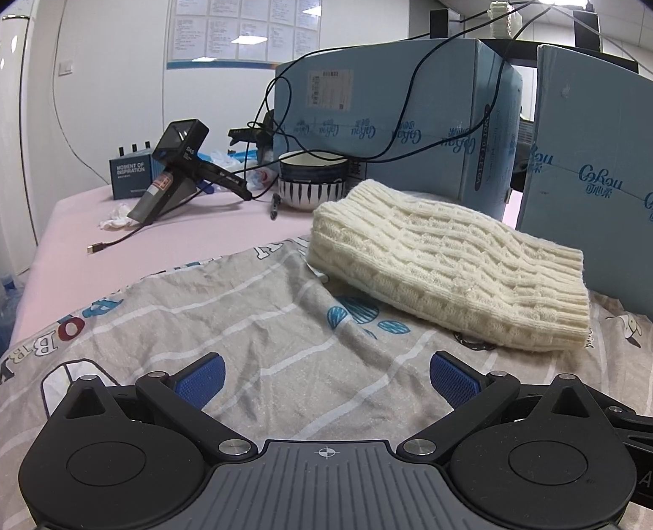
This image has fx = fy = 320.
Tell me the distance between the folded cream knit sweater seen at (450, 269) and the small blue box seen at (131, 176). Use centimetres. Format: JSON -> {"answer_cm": 77.2}
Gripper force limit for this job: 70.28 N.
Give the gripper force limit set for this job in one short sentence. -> The gripper force limit is 70.28 N.
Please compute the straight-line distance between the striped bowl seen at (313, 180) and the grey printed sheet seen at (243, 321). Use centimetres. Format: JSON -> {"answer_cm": 31.9}
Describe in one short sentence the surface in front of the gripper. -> It is a table covered with a pink cover and a printed cloth with pale stripes.
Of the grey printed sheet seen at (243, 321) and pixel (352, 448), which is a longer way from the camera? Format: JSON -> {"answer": "grey printed sheet seen at (243, 321)"}
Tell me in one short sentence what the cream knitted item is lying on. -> The cream knitted item is lying on a greyish printed cloth.
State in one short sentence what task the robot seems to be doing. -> The robot seems to be handling or folding a piece of knitwear.
